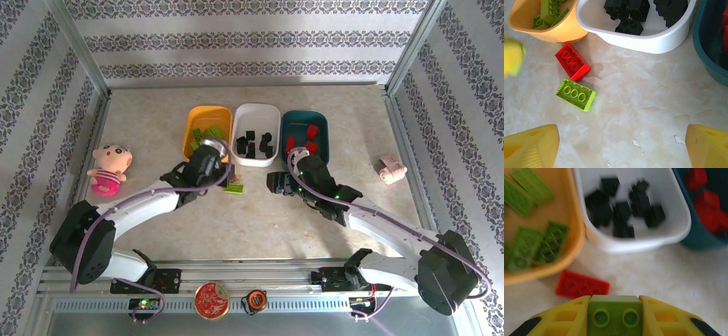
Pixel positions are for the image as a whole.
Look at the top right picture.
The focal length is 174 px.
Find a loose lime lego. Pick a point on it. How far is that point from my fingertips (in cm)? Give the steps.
Where the fingertips would meet: at (622, 133), depth ≈ 9.3 cm
Loose lime lego: at (575, 94), depth ≈ 26.4 cm
Ahead = object depth - fingertip depth = 26.4 - 9.3 = 17.1 cm
Right of the fingertips ≈ -7.0 cm
Down from the fingertips ≈ 0.6 cm
Straight-line distance = √(ahead² + right² + down²) = √(17.1² + (-7.0)² + 0.6²) = 18.5 cm
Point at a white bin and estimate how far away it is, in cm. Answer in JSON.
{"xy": [656, 44], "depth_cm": 20.2}
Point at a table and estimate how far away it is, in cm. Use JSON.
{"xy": [656, 105], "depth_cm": 22.0}
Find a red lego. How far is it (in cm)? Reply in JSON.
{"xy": [572, 61], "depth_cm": 27.5}
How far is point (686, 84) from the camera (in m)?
0.215
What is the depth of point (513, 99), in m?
0.330
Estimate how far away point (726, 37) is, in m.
0.178
